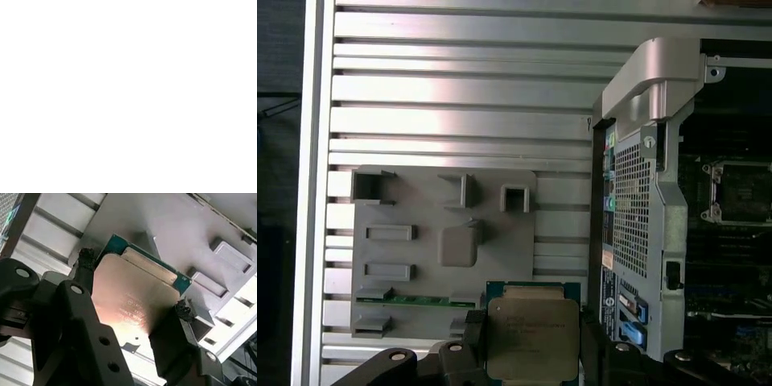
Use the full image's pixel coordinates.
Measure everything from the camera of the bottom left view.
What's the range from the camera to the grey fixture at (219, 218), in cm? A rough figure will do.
37
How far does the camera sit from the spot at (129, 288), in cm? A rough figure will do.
14
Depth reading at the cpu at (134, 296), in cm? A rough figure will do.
14
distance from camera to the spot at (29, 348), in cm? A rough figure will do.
46
